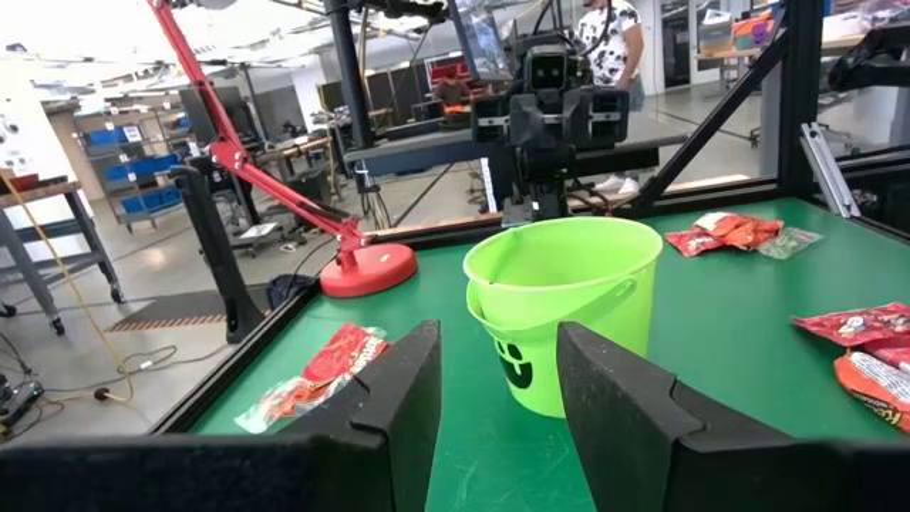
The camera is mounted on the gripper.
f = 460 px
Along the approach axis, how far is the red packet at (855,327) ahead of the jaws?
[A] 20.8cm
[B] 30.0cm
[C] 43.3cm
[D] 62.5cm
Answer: A
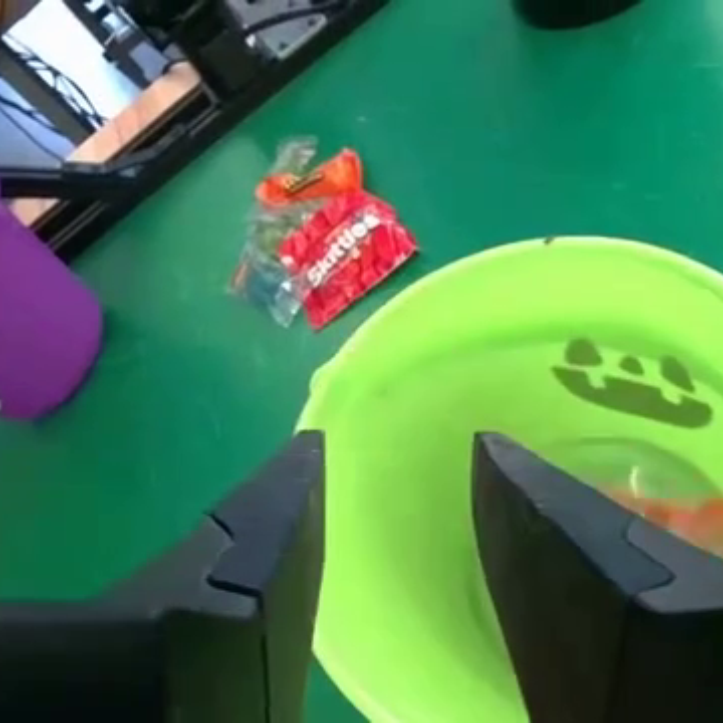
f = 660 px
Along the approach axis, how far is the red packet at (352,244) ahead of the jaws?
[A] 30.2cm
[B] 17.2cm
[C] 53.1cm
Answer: A
